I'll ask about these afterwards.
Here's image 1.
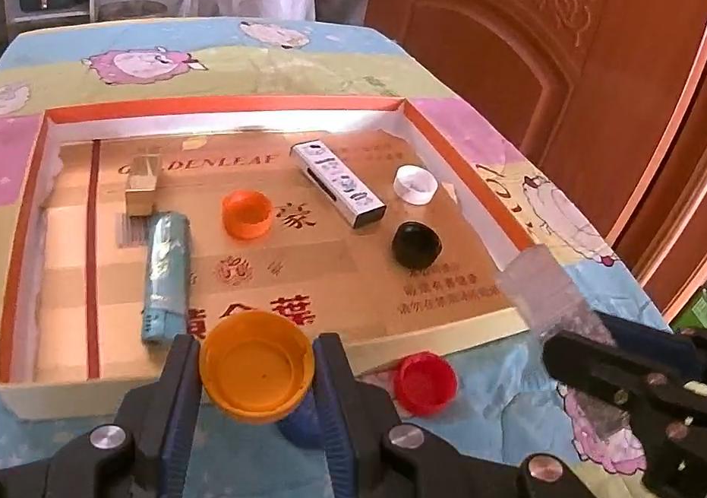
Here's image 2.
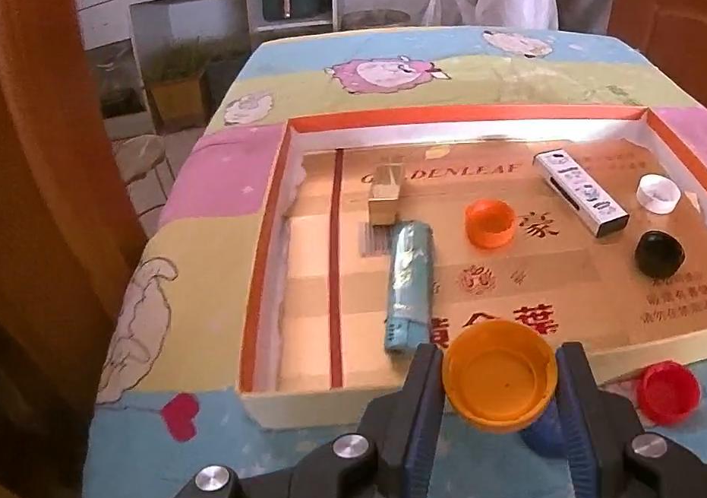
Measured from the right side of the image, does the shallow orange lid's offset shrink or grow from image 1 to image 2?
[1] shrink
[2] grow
[1] shrink
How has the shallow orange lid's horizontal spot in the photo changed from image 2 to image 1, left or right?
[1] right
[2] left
[2] left
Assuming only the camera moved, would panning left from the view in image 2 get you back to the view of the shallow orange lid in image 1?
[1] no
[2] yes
[1] no
